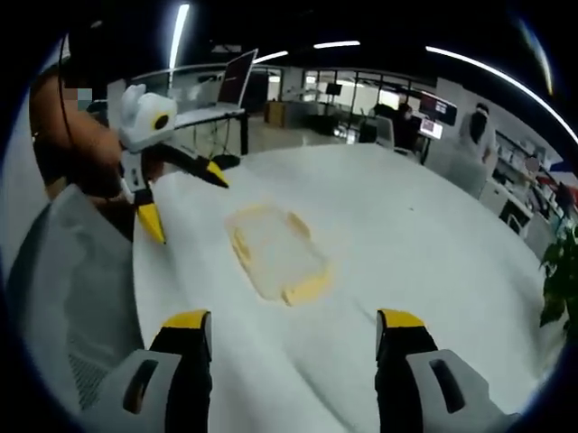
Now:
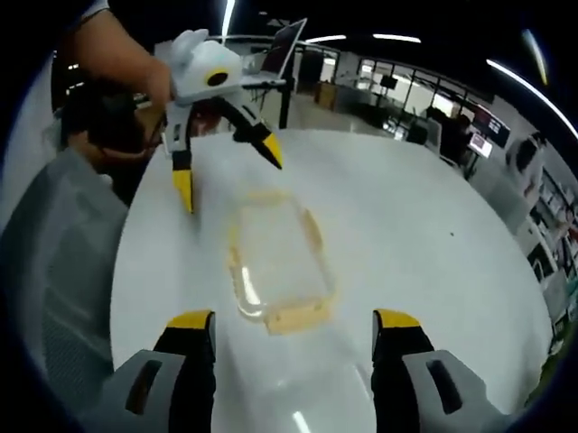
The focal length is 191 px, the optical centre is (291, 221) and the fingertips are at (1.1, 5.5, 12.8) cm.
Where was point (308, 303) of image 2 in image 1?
[311, 278]
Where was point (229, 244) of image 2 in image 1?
[235, 249]
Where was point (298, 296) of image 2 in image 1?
[302, 274]
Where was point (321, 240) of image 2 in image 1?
[309, 232]
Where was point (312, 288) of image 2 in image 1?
[311, 267]
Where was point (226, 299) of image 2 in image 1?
[245, 288]
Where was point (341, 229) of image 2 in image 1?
[321, 223]
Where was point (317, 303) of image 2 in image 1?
[318, 277]
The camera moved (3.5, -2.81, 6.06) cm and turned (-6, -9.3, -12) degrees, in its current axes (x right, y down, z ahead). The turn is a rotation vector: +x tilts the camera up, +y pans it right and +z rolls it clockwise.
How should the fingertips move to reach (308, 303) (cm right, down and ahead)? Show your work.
In image 1: (311, 278)
Lens distortion: too large to triangulate
Depth by eye ≈ 18.8 cm
Right of the camera ≈ 1.8 cm
Down from the camera ≈ 8.6 cm
From the fingertips = (right, down, depth) - fingertips = (1.8, 8.6, 18.8) - (1.1, 5.5, 12.8) = (0.7, 3.1, 6.0) cm
Between the fingers? no
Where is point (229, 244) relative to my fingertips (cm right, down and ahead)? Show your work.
In image 1: (235, 249)
Lens distortion: small
Corrected for the turn = (235, 249) rotated by (6, 9.3, 12) degrees = (265, 220)
Disparity in x = 265 - 229 = 36 px
Pixels from centre = 265 - 291 = -26 px
Depth = (focal length * move right - pixels from centre * move ahead) / disparity = (191 * 3.5 - (-26) * 6.06) / 36 = (668.5 - (-157.56)) / 36 = 826.06 / 36 = 22.9 cm
Right of the camera ≈ -7.7 cm
Down from the camera ≈ 2.8 cm
From the fingertips = (right, down, depth) - fingertips = (-7.7, 2.8, 22.9) - (1.1, 5.5, 12.8) = (-8.8, -2.7, 10.1) cm
Between the fingers? no
